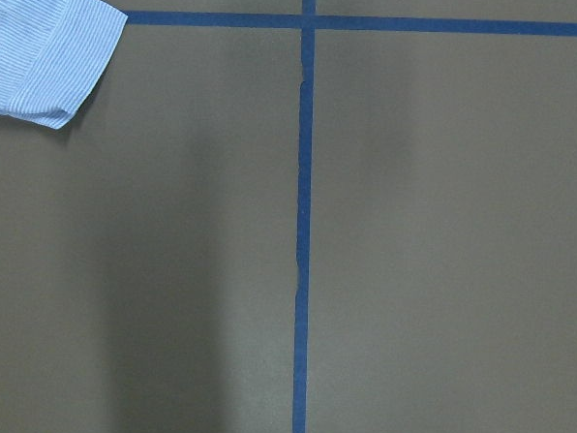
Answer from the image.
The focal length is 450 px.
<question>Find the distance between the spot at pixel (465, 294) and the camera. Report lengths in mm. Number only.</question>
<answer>343</answer>
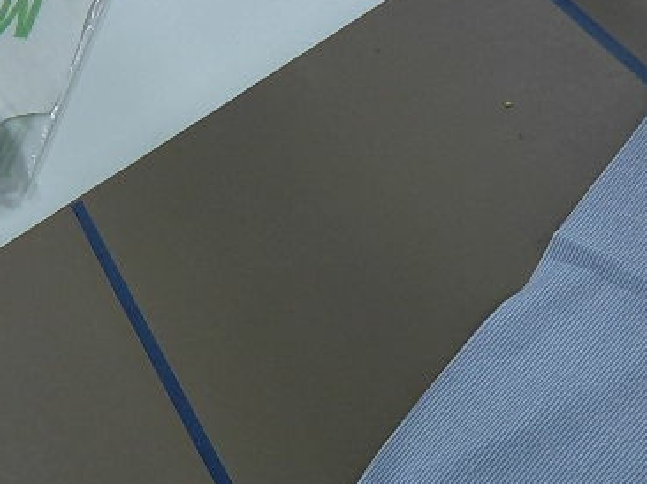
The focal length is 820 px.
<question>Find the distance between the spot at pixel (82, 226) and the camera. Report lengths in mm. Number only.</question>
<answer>643</answer>
